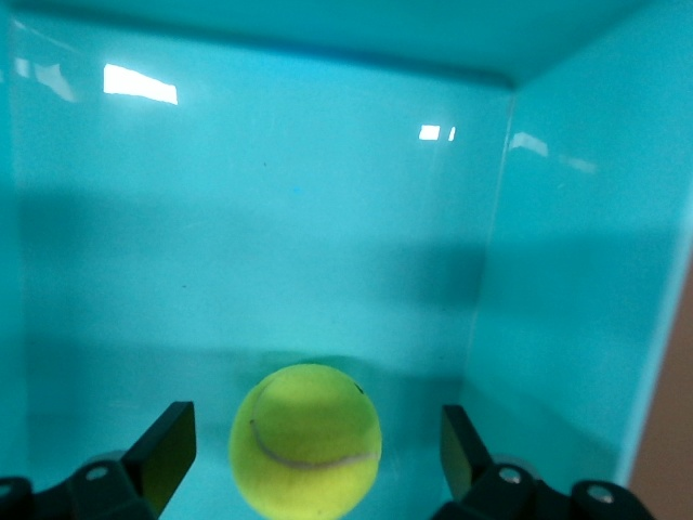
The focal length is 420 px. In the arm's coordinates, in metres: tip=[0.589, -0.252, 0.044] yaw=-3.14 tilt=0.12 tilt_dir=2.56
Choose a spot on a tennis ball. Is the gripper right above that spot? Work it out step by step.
Tennis ball: pixel (305, 439)
Spot straight below the gripper: (321, 414)
Offset right in the picture: about -0.006 m
Offset up in the picture: about -0.006 m
Picture right, in the arm's axes = (cos(yaw), sin(yaw)) = (cos(-3.14), sin(-3.14)) = (-1.000, -0.002)
Picture up, in the arm's axes = (-sin(yaw), cos(yaw)) = (0.002, -1.000)
Move = offset right * picture right + offset up * picture up = -0.006 * (-1.000, -0.002) + (-0.006) * (0.002, -1.000) = (0.006, 0.006) m
Goal = tip + move = (0.589, -0.252) + (0.006, 0.006) = (0.595, -0.246) m
Length of the move = sqrt(0.006^2 + 0.006^2) = 0.008 m
Lined up (within 0.02 m)? 0.008 < 0.02, so yes
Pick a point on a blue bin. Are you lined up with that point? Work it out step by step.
Blue bin: pixel (563, 272)
Spot straight below the gripper: (321, 414)
Offset right in the picture: about 0.092 m
Offset up in the picture: about 0.055 m
Picture right, in the arm's axes = (cos(yaw), sin(yaw)) = (cos(-3.14), sin(-3.14)) = (-1.000, -0.002)
Picture up, in the arm's axes = (-sin(yaw), cos(yaw)) = (0.002, -1.000)
Move = offset right * picture right + offset up * picture up = 0.092 * (-1.000, -0.002) + 0.055 * (0.002, -1.000) = (-0.092, -0.055) m
Goal = tip + move = (0.589, -0.252) + (-0.092, -0.055) = (0.497, -0.307) m
Length of the move = sqrt((-0.092)^2 + (-0.055)^2) = 0.107 m
Lined up (within 0.02 m)? 0.107 >= 0.02, so no
